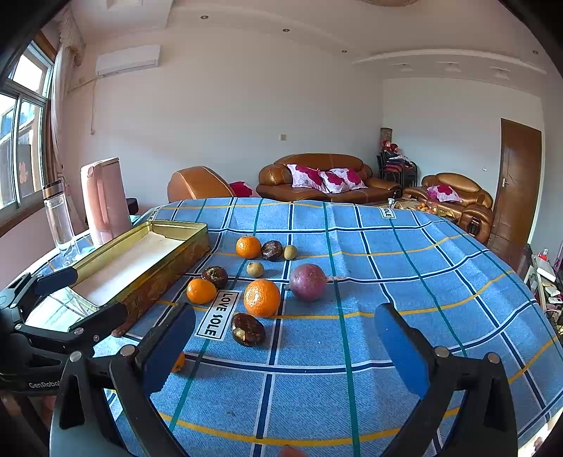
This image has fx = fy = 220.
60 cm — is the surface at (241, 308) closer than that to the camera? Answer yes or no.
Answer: Yes
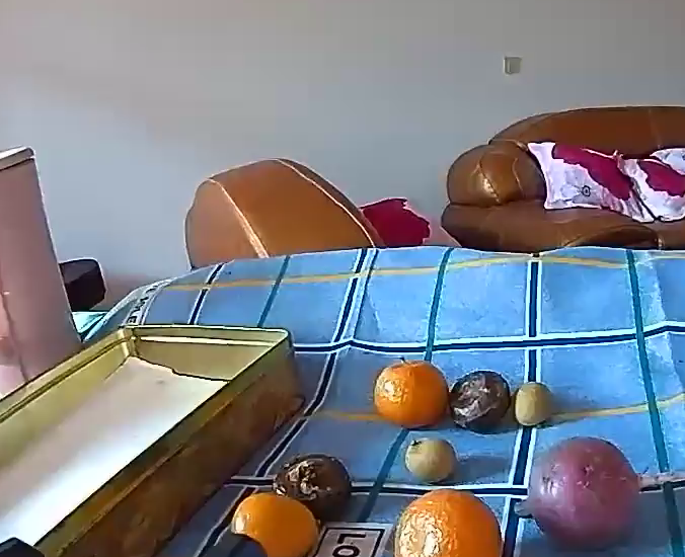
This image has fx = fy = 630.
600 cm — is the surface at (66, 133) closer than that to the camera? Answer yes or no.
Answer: Yes
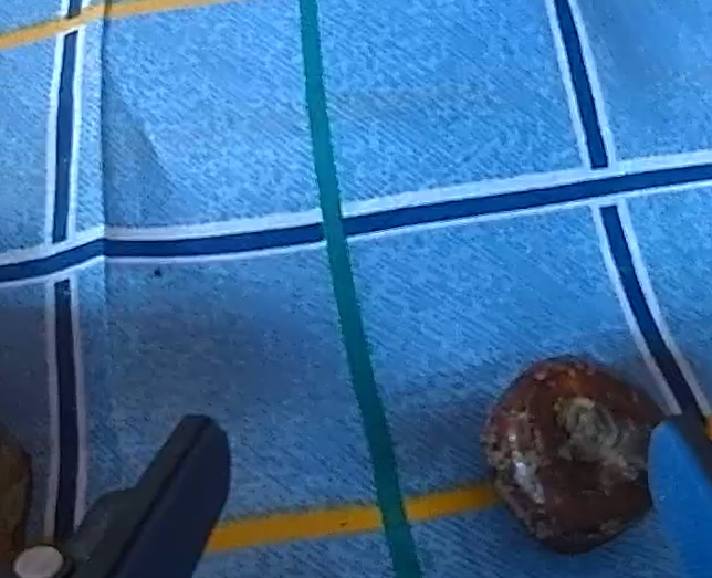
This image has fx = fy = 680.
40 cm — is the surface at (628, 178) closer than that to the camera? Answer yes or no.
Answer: Yes
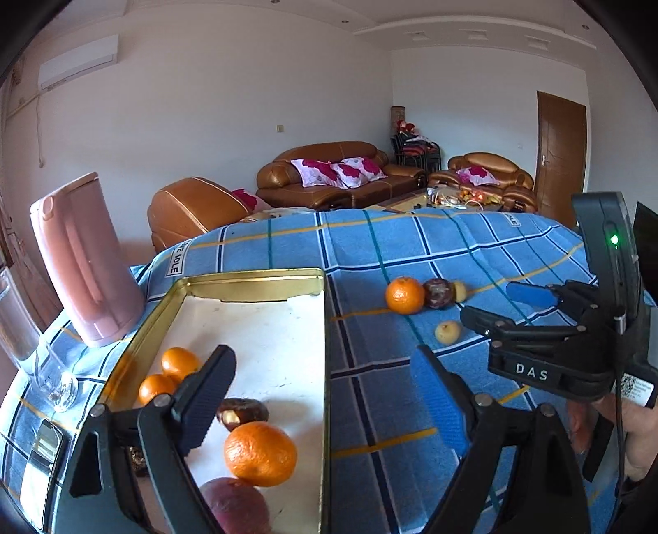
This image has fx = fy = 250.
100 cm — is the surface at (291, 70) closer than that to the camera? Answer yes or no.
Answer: No
